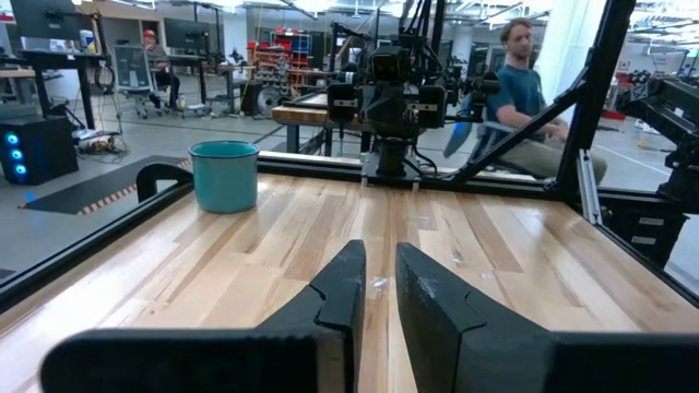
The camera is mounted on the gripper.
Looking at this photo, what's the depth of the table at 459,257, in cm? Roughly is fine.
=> That's 49 centimeters.
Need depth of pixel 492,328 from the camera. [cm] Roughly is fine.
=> Depth: 6 centimeters.
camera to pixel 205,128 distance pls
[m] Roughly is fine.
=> The depth is 4.92 meters.
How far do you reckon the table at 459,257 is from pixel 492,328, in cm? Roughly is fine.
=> Estimated: 45 centimeters.
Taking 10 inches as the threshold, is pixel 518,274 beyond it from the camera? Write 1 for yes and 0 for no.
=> 1
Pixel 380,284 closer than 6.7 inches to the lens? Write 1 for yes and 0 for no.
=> 0
